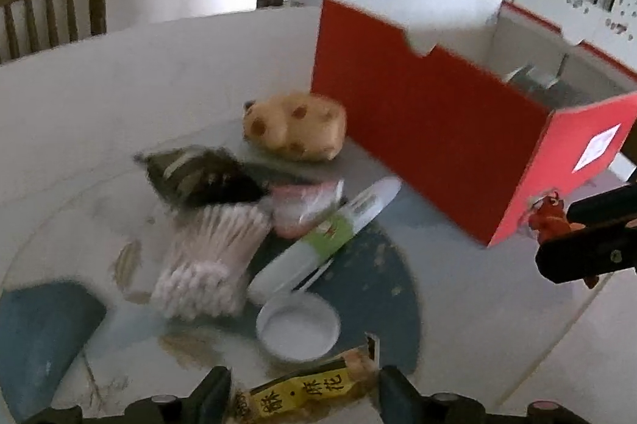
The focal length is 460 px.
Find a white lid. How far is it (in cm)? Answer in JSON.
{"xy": [298, 329], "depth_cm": 22.6}
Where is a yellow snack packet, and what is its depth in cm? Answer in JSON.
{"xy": [303, 398], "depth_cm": 14.7}
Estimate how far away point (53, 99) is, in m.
0.382
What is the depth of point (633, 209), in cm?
17.0
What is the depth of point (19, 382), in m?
0.195
